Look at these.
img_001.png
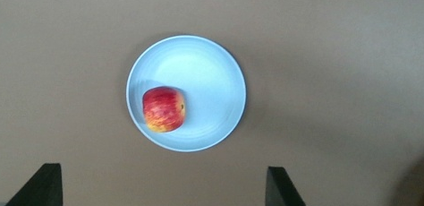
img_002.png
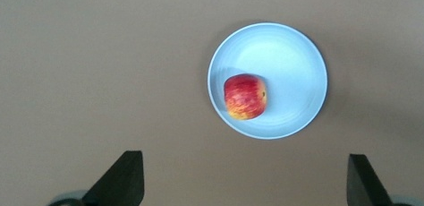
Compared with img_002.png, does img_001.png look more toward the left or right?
right

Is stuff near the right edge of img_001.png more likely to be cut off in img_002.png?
yes

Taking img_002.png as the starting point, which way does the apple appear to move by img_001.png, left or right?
left

